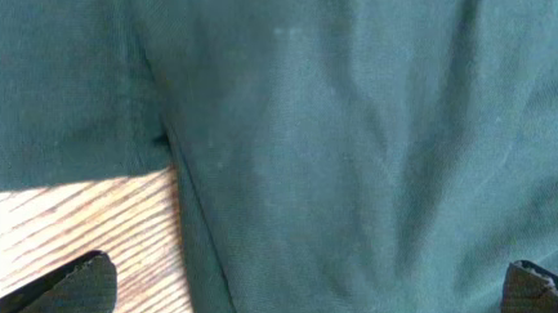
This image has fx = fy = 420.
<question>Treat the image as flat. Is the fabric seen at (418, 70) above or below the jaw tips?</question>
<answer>above</answer>
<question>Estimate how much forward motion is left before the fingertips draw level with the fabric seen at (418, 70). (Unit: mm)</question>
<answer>119 mm</answer>
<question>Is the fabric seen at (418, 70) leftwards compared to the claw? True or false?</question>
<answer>false</answer>
